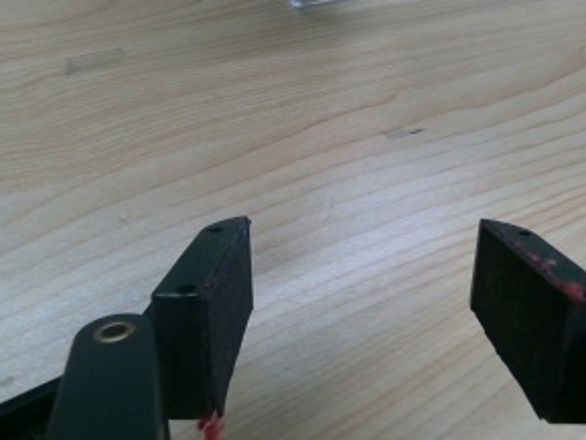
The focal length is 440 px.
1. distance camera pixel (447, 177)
17.4 cm.
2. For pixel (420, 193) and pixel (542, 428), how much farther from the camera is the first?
4.2 cm.
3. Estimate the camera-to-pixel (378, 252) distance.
15.1 cm.
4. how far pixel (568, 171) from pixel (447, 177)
6.1 cm.
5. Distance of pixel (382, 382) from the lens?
12.7 cm.
